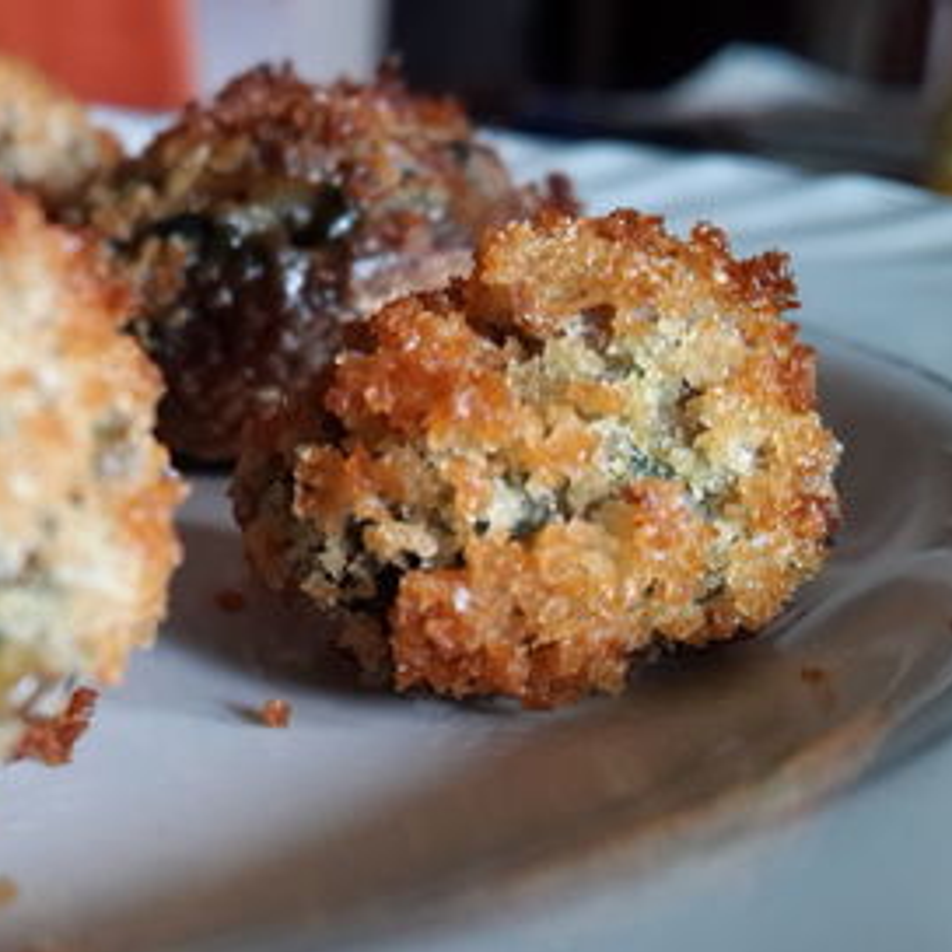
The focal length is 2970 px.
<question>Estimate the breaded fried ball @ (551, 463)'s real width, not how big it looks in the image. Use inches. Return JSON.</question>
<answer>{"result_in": 1.7}</answer>
